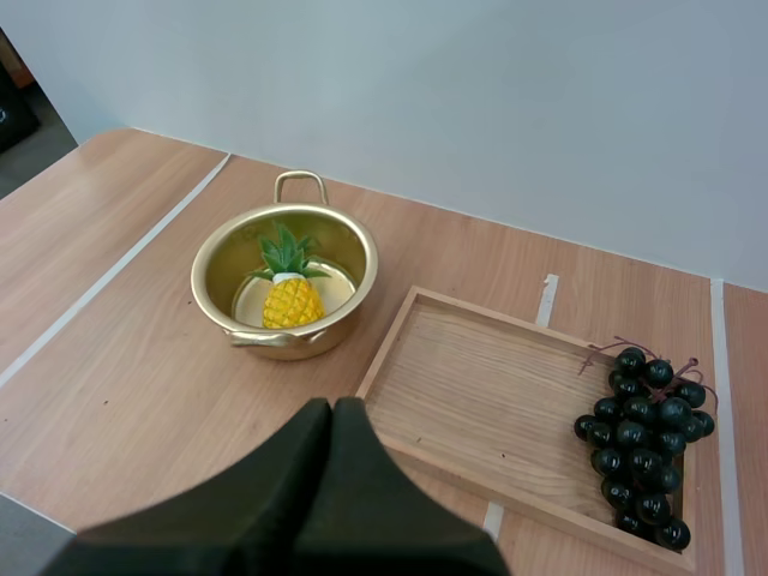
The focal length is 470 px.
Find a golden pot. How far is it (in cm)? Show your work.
Location: (231, 297)
Edge pixels: (226, 331), (353, 218)
Size in pixels = √((353 − 226)² + (331 − 218)²) = 170 px
Physical size ≈ 15.9 cm
Distance from the camera = focal length × physical size / size in pixels = 470 × 15.9 / 170 = 44.0 cm
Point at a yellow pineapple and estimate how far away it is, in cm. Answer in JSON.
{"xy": [292, 305], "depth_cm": 42.6}
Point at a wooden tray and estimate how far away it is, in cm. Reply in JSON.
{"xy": [475, 393], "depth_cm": 42.3}
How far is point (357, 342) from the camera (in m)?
0.467
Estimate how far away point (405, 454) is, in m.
0.387
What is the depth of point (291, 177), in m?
0.594
